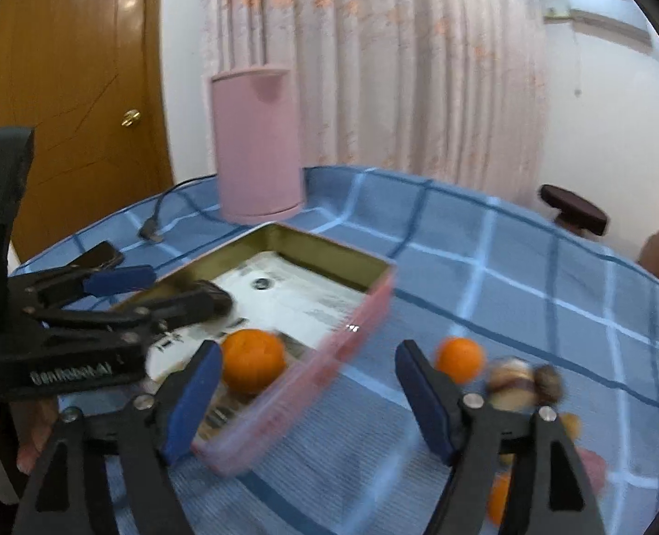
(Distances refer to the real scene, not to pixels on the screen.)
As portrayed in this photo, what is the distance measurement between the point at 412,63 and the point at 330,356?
1.371m

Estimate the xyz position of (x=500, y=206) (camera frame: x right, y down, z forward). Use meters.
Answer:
(0.244, -0.086, 0.343)

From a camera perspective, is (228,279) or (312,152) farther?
(312,152)

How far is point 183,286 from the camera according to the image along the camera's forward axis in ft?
0.748

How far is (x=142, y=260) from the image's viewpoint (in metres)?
0.310

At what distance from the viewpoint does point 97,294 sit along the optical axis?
14.3 cm

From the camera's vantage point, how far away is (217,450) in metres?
0.100

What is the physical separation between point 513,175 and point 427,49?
4.107 ft

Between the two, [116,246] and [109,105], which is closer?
[116,246]

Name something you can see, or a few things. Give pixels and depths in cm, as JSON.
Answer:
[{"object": "orange", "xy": [254, 359], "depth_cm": 16.0}]

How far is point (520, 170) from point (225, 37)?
7.067 ft

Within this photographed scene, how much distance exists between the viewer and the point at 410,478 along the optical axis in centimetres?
12.7

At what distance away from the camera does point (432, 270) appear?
30.8 cm

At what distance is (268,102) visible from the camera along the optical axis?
1.043 feet

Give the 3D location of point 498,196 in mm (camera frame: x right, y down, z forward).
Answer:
(1264, -524, 1789)

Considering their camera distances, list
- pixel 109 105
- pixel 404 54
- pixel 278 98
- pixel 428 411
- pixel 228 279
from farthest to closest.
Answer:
pixel 404 54, pixel 109 105, pixel 278 98, pixel 228 279, pixel 428 411

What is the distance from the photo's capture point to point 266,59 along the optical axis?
795 mm

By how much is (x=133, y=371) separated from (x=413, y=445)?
16.0cm
